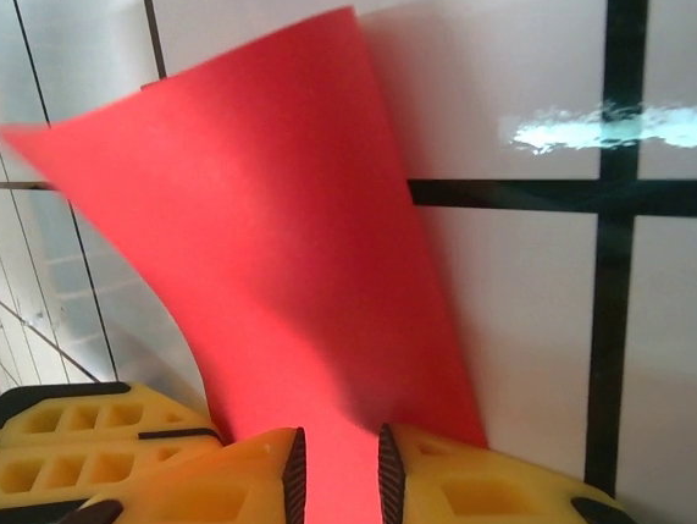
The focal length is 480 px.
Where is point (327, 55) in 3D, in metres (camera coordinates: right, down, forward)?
(-0.003, -0.030, 0.070)

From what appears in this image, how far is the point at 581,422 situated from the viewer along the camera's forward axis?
0.215 ft

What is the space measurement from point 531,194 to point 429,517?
43 millimetres

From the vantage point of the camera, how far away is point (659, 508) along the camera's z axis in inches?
2.42

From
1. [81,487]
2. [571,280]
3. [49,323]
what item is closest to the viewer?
[571,280]

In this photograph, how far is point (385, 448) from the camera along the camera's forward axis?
8.5cm

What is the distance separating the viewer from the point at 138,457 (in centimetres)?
13.1

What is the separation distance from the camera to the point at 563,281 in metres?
0.062

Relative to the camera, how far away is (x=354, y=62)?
70 millimetres

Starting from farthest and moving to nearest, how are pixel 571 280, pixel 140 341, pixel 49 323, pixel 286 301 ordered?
pixel 49 323
pixel 140 341
pixel 286 301
pixel 571 280

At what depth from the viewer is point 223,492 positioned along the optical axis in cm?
6.9

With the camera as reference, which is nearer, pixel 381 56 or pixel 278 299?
pixel 381 56

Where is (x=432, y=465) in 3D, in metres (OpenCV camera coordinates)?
(0.013, 0.030, 0.072)

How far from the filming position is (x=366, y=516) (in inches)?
4.13

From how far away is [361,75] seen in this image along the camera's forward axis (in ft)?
0.231

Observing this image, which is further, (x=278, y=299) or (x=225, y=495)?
(x=278, y=299)

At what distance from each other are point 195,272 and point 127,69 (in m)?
0.059

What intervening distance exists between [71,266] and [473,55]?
0.212 metres

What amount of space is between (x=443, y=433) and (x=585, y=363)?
2.9 centimetres

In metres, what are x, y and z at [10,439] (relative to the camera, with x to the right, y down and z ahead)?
(-0.098, 0.051, 0.134)

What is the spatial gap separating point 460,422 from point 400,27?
61mm

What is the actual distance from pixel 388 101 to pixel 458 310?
33 mm
